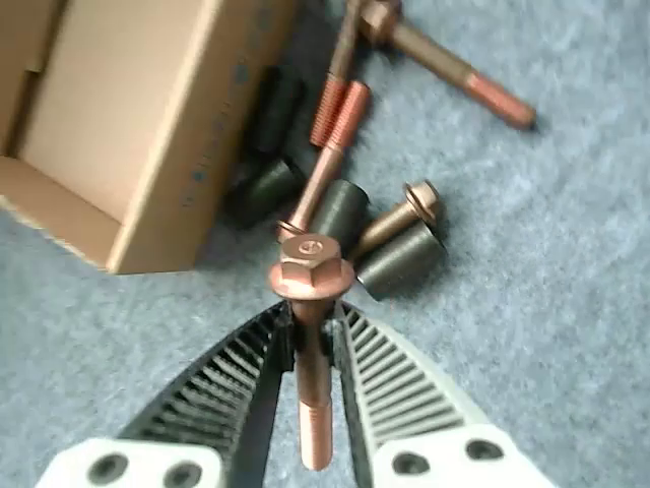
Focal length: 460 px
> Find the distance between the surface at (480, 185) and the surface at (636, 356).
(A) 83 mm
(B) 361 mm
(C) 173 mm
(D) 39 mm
A
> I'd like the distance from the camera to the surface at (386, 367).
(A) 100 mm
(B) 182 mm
A
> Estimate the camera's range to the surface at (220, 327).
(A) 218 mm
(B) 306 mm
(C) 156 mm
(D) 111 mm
A
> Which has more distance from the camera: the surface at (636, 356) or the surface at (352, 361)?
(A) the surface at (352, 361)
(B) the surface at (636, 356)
B
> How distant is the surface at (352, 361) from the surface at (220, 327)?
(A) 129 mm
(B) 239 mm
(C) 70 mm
A
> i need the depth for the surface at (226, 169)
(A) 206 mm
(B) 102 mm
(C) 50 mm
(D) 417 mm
A
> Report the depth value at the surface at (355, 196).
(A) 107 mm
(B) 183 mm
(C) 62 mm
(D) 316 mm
B
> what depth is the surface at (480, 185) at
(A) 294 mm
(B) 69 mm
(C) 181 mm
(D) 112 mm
C
